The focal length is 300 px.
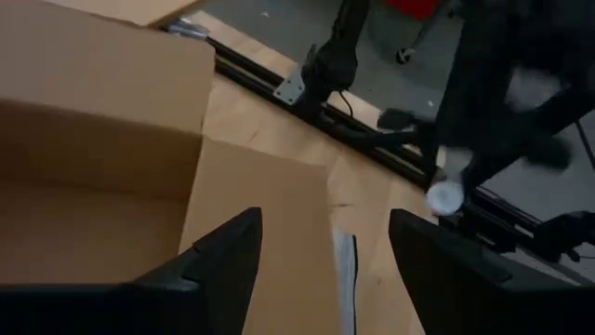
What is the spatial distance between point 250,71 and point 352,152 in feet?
0.987

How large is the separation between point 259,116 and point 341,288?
376mm

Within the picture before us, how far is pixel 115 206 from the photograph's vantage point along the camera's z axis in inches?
17.10

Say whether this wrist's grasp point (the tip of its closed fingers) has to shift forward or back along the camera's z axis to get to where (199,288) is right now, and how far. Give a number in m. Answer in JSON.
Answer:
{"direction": "back", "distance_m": 0.053}

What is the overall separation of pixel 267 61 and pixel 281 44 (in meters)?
1.650

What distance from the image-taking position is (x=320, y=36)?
2498 mm

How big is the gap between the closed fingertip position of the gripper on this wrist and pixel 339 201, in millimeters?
487

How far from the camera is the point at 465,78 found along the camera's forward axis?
0.306 metres

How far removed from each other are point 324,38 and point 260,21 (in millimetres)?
549

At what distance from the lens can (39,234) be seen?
38.1cm

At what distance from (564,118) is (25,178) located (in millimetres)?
767

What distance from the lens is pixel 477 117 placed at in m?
0.303

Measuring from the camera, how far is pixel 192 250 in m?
0.071

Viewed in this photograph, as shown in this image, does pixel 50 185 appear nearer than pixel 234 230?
No

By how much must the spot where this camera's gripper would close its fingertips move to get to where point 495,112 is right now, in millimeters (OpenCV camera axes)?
(188, -78, 192)

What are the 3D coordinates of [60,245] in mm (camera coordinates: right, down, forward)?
(-307, 96, 383)

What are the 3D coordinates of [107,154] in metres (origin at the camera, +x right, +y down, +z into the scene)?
(-0.234, -0.020, 0.363)

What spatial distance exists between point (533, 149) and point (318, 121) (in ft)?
1.401

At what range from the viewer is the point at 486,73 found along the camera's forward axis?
29.3 cm

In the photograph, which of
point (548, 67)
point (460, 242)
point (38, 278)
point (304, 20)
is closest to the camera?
point (460, 242)

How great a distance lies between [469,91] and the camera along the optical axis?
12.01 inches

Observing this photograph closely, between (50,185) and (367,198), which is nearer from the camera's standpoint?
(50,185)

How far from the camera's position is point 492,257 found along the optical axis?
7.0 centimetres

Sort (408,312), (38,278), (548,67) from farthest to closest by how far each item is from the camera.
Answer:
(408,312)
(38,278)
(548,67)

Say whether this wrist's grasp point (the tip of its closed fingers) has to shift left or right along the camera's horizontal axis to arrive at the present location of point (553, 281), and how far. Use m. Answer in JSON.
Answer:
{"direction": "right", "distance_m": 0.041}

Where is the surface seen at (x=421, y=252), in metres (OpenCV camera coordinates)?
(0.034, 0.023, 0.084)

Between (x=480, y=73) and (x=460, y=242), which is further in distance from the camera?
(x=480, y=73)
